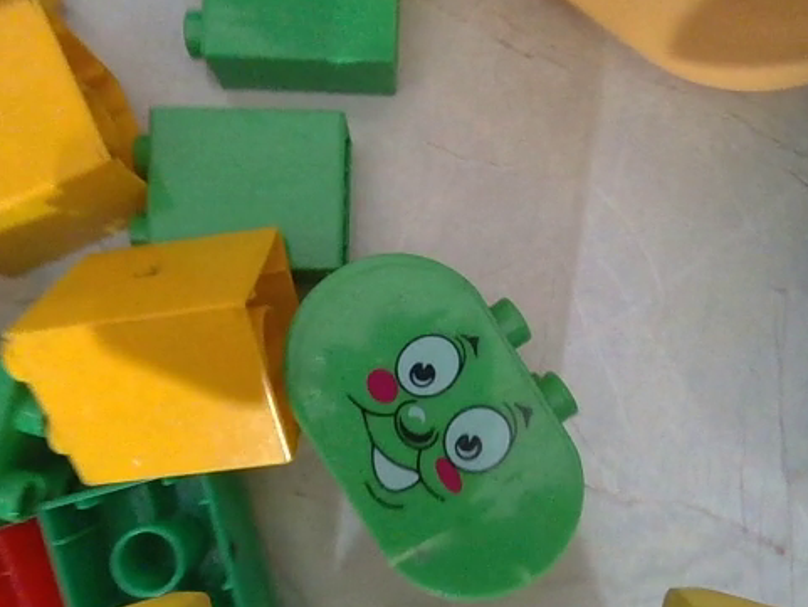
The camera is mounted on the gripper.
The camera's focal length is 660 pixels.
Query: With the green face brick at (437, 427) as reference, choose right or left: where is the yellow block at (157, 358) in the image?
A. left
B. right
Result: A. left
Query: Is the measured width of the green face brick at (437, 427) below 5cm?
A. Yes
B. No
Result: A. Yes
